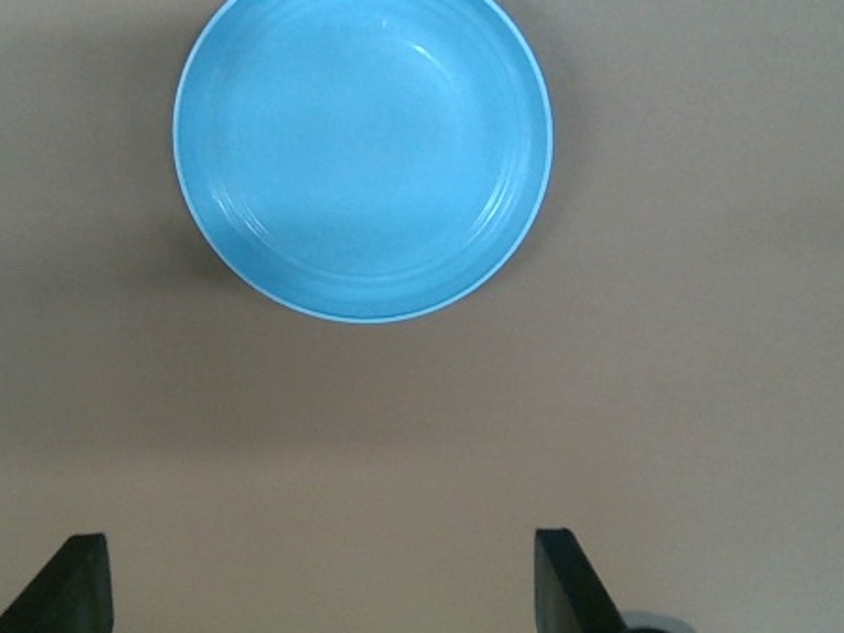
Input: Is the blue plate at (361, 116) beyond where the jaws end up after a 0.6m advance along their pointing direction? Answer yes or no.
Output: no
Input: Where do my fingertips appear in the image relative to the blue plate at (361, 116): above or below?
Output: below
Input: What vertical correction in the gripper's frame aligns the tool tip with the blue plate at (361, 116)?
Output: 0.119m up
